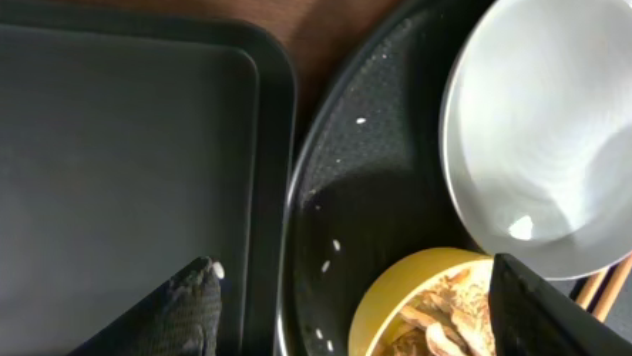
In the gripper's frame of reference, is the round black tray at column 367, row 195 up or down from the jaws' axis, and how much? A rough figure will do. Down by 8 cm.
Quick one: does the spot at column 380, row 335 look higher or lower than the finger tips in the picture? Lower.
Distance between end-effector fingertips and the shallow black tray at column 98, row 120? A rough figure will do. Roughly 17 cm.
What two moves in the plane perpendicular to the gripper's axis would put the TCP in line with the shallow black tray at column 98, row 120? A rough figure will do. Left by 12 cm; down by 2 cm.
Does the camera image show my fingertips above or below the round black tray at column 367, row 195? Below.
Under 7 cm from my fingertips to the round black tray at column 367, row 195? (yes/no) No
